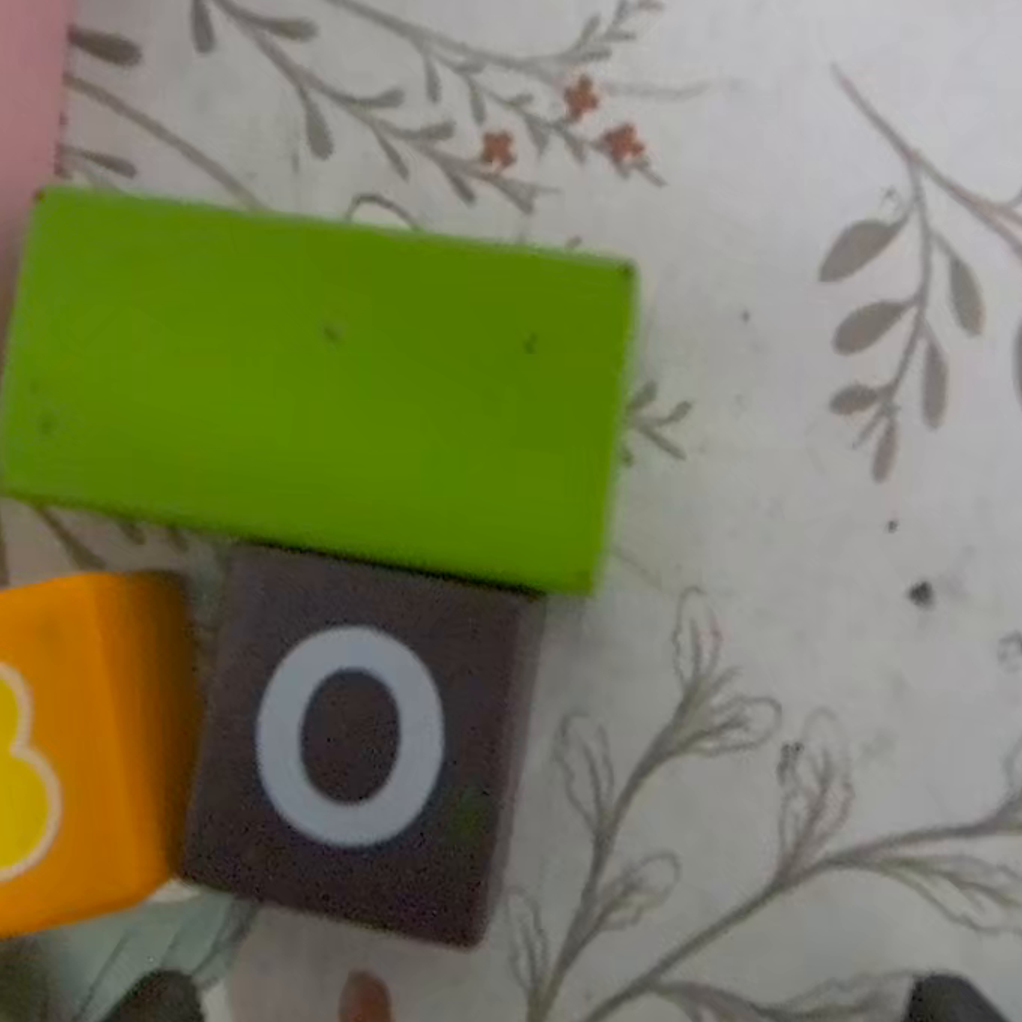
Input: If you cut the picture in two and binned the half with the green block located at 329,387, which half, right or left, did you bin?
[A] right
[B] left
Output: B
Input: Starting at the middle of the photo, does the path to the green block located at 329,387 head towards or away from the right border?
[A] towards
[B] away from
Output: B
